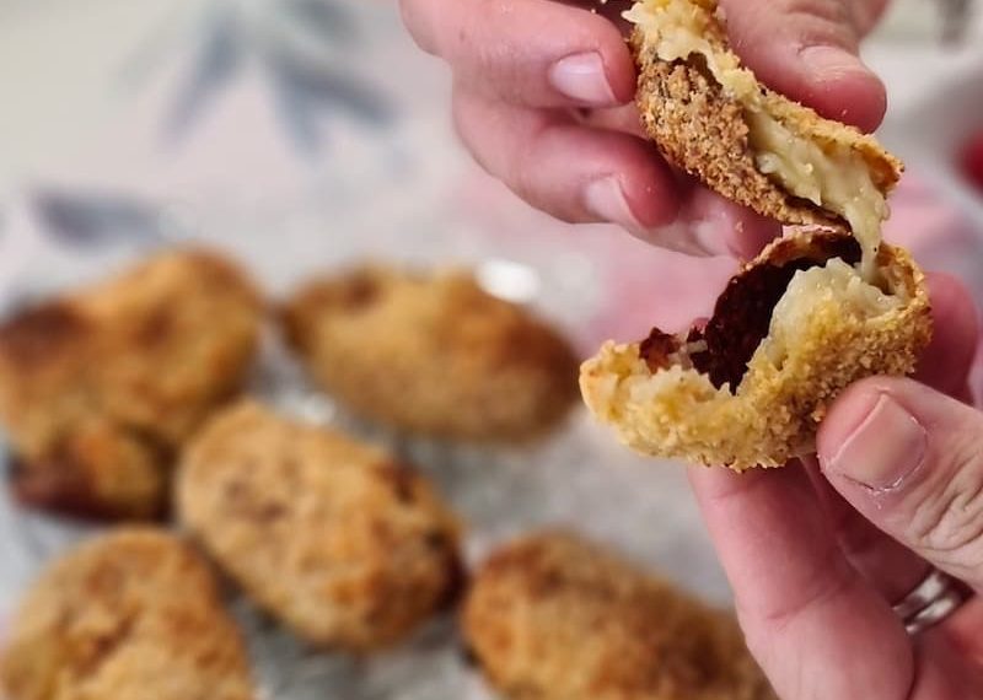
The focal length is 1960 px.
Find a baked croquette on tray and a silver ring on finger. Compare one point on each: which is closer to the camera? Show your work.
Baked croquette on tray: pixel (599, 630), depth ≈ 37.9 cm
Silver ring on finger: pixel (932, 602), depth ≈ 34.1 cm
Comparison: 34.1 < 37.9
Closer: silver ring on finger
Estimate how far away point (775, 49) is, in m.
0.299
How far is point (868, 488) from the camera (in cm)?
27.6
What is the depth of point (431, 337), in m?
0.456
